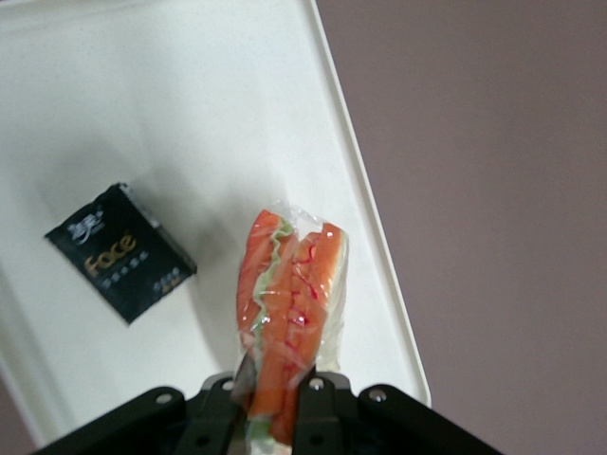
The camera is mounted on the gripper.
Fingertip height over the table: 0.12 m
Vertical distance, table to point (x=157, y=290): 0.03 m
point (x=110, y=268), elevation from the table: 0.03 m
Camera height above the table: 0.26 m
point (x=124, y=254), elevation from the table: 0.03 m
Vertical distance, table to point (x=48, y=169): 0.00 m
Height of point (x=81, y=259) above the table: 0.03 m
